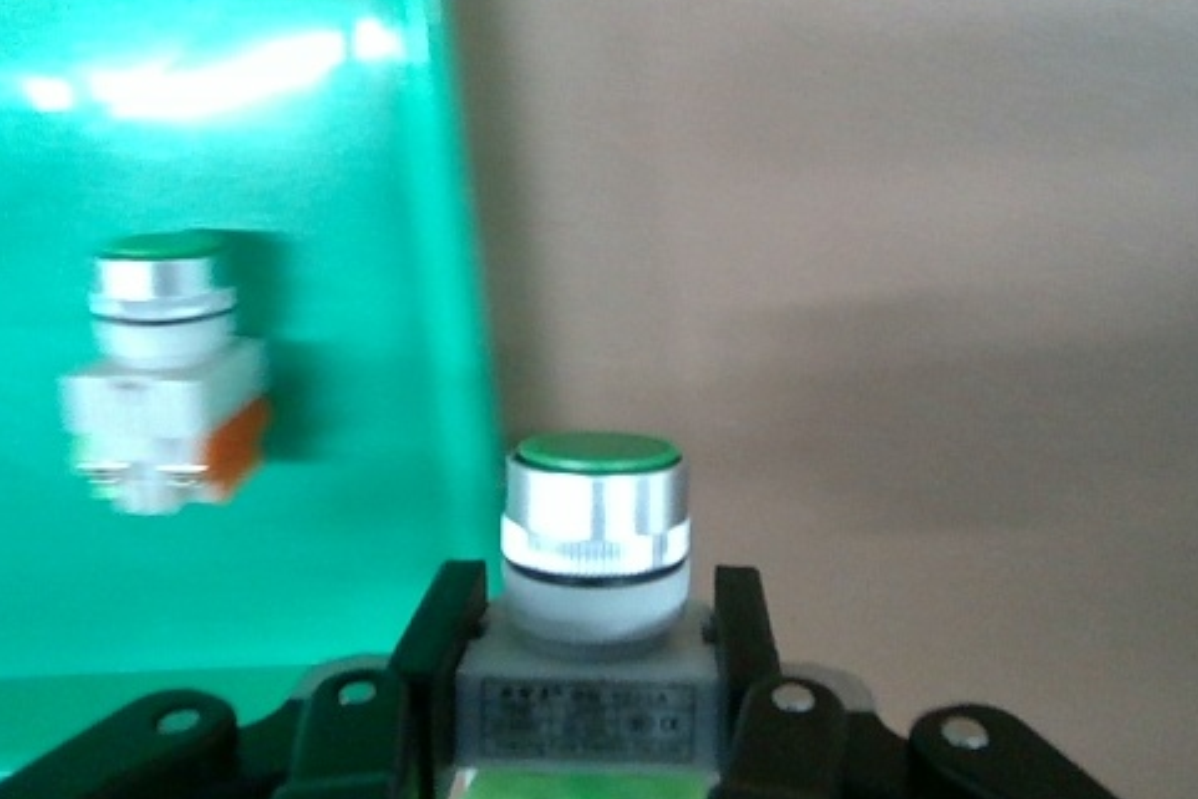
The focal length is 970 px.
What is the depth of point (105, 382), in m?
0.218
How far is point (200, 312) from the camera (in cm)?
22.3
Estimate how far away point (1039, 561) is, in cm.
26.2
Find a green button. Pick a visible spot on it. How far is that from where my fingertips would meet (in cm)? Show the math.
Where the fingertips would meet: at (597, 656), depth ≈ 16.4 cm
Green button: at (591, 454), depth ≈ 14.3 cm
Ahead = object depth - fingertip depth = 14.3 - 16.4 = -2.1 cm
Right of the fingertips ≈ 0.1 cm
Down from the fingertips ≈ -3.8 cm
Distance = sqrt(ahead^2 + right^2 + down^2) = sqrt((-2.1)^2 + 0.1^2 + (-3.8)^2) = 4.3 cm
